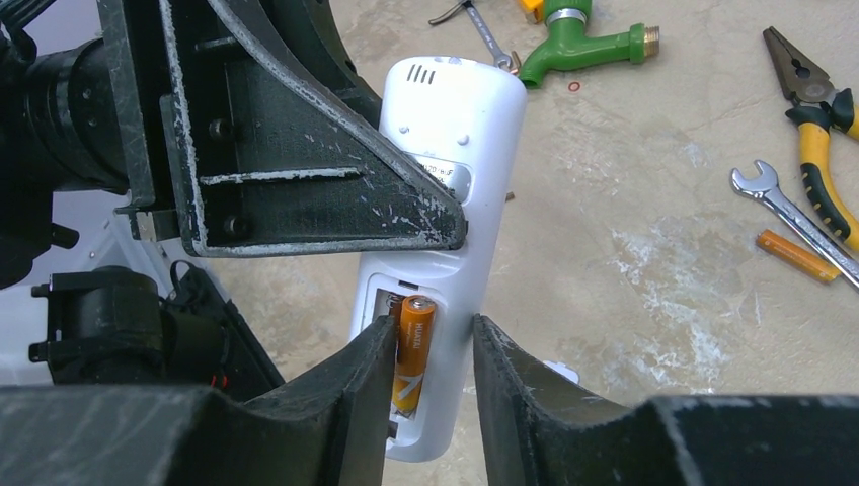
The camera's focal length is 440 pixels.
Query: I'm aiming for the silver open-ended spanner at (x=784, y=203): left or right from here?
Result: Right.
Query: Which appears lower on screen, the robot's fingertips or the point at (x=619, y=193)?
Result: The robot's fingertips.
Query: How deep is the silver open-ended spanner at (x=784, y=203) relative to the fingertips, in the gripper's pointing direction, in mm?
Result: 122mm.
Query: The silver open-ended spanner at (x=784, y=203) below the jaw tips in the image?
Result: No.
